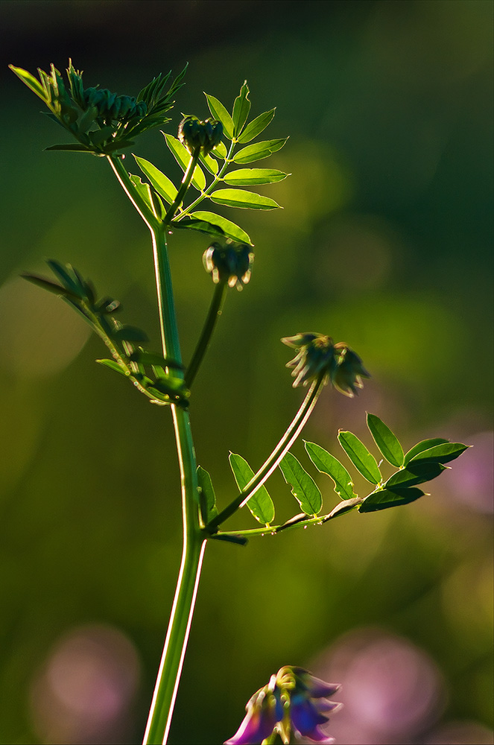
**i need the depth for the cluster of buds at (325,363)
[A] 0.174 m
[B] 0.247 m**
A

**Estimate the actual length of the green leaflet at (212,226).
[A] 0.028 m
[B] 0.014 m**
B

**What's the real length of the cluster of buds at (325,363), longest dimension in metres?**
0.015 m.

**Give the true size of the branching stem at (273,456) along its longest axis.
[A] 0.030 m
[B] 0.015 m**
A

